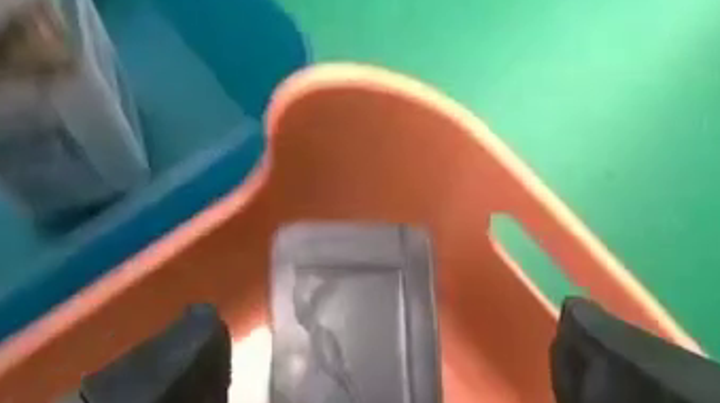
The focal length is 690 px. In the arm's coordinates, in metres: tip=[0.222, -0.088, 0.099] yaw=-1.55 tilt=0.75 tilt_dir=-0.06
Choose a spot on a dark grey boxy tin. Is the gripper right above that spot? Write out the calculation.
Dark grey boxy tin: pixel (353, 382)
Spot straight below the gripper: (381, 346)
Error right in the image ≈ -0.005 m
Error up in the image ≈ -0.006 m
Image right, in the arm's axes = (cos(yaw), sin(yaw)) = (cos(-1.55), sin(-1.55)) = (0.021, -1.000)
Image up, in the arm's axes = (-sin(yaw), cos(yaw)) = (1.000, 0.021)
Move = error right · image right + error up · image up = -0.005 · (0.021, -1.000) + (-0.006) · (1.000, 0.021) = (-0.006, 0.005) m
Target = tip + move = (0.222, -0.088) + (-0.006, 0.005) = (0.216, -0.083) m
Distance to move = √((-0.006)² + 0.005²) = 0.008 m
Lined up (within 0.02 m)? 0.008 < 0.02, so yes
